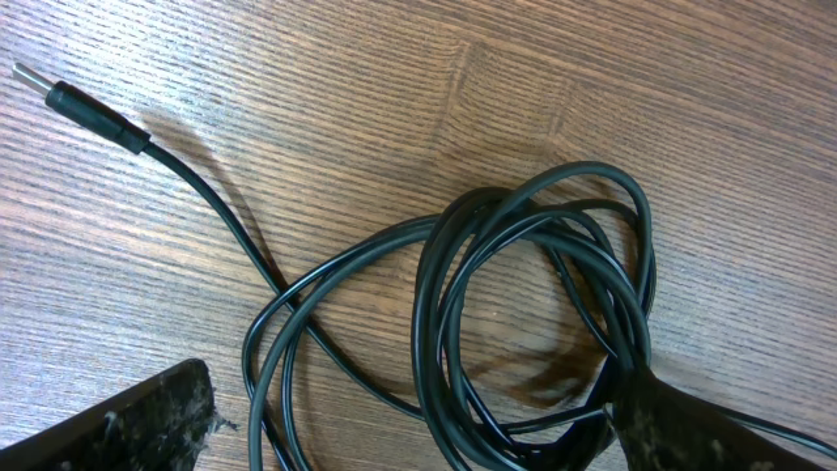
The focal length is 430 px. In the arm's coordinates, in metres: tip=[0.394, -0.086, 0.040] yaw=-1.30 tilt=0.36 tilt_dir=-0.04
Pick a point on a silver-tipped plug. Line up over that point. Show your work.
Silver-tipped plug: at (24, 73)
Where the gripper would land: (406, 349)
Error right in the picture: about -0.106 m
Error up in the picture: about 0.076 m
Picture right, in the arm's axes = (cos(yaw), sin(yaw)) = (cos(-1.30), sin(-1.30)) = (0.267, -0.964)
Picture up, in the arm's axes = (-sin(yaw), cos(yaw)) = (0.964, 0.267)
Move = error right * picture right + error up * picture up = -0.106 * (0.267, -0.964) + 0.076 * (0.964, 0.267) = (0.045, 0.122) m
Target = tip + move = (0.394, -0.086) + (0.045, 0.122) = (0.439, 0.036) m
Distance to move = sqrt(0.045^2 + 0.122^2) = 0.130 m
Lined up before moving (within 0.02 m)? 0.130 >= 0.02, so no
